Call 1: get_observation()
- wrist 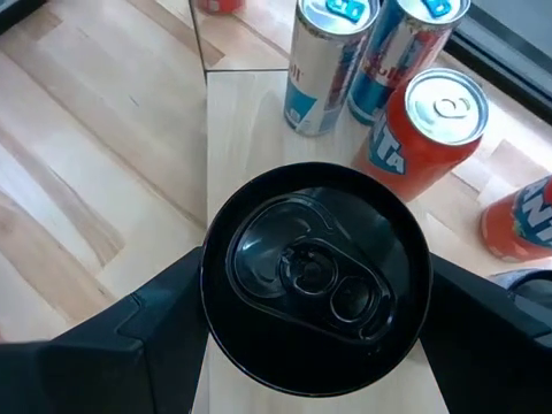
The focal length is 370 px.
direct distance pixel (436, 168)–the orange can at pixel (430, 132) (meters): 0.03
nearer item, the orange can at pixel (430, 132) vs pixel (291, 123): orange can at pixel (430, 132)
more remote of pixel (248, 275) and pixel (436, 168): pixel (436, 168)
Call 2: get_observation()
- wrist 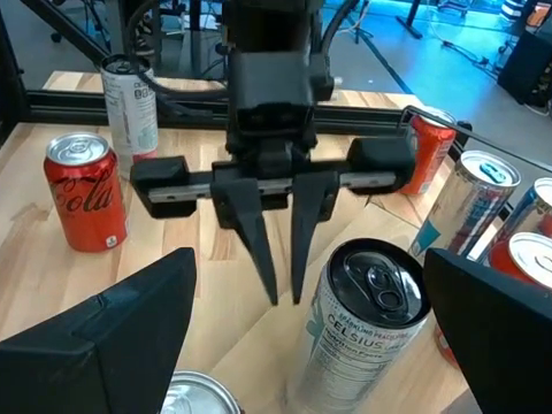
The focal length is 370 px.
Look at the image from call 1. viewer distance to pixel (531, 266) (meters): 0.37
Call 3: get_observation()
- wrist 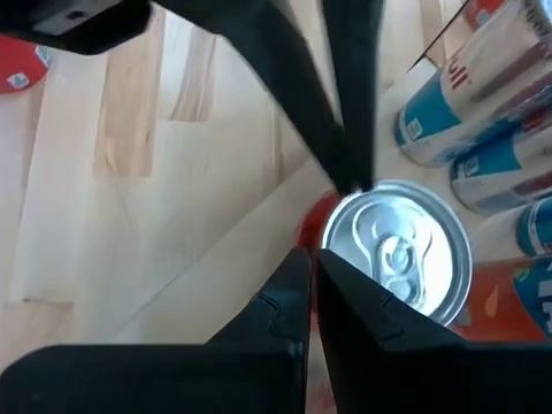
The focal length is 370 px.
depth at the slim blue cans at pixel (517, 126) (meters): 0.21
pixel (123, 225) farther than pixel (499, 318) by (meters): 0.08
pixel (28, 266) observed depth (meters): 0.26
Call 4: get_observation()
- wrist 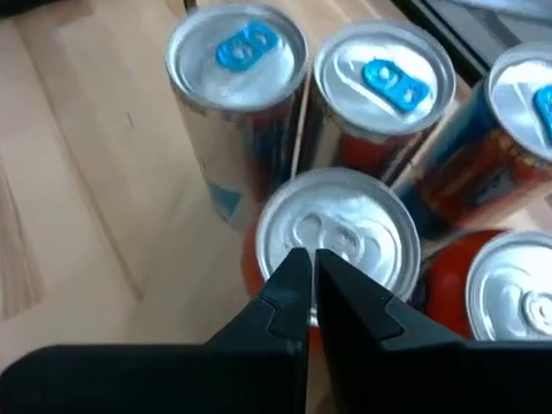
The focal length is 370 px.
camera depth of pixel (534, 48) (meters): 0.14
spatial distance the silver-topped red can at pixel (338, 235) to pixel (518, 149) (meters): 0.07
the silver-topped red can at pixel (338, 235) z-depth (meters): 0.12
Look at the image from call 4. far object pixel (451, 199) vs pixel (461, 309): pixel (451, 199)
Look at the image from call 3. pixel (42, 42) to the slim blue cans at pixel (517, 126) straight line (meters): 0.23
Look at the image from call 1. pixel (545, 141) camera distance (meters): 0.41
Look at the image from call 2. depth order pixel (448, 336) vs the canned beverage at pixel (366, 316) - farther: canned beverage at pixel (366, 316)
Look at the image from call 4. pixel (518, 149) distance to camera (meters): 0.13
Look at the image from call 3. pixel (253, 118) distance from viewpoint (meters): 0.31
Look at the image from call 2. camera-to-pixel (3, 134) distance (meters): 0.55
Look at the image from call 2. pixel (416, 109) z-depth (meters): 0.52
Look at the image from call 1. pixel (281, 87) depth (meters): 0.37
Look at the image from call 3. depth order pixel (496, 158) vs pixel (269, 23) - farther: pixel (496, 158)
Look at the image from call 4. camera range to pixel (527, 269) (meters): 0.12
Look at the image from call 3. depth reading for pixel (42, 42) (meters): 0.13
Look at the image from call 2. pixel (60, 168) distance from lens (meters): 0.34
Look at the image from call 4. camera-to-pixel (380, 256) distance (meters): 0.12
